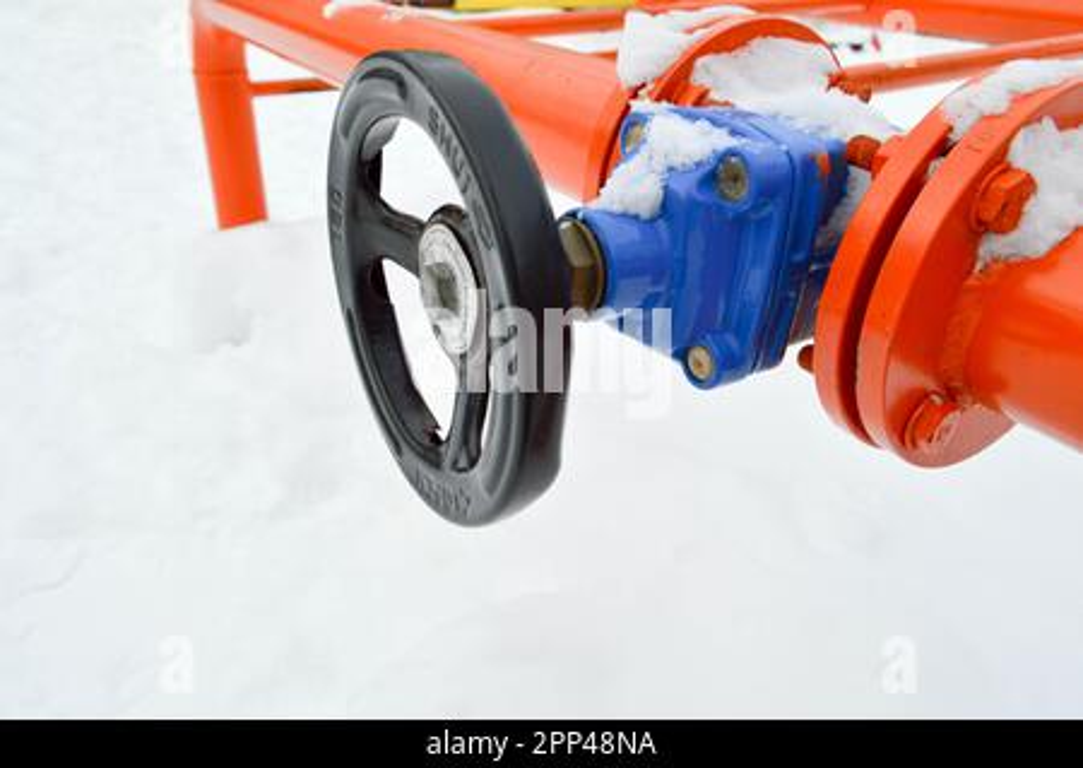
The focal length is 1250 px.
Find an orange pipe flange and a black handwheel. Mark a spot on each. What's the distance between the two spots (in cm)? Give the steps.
Orange pipe flange: pixel (867, 263), depth ≈ 54.1 cm
Black handwheel: pixel (458, 287), depth ≈ 55.3 cm
Gap in the image plane ≈ 17.7 cm
Depth gap = 55.3 - 54.1 = 1.2 cm
Total distance = √(gap in the image plane² + depth gap²) = √(17.7² + 1.2²) = 17.7 cm
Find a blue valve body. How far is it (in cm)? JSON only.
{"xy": [728, 249], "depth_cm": 57.9}
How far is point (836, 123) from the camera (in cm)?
59.9
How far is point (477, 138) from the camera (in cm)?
50.2
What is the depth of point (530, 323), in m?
0.492
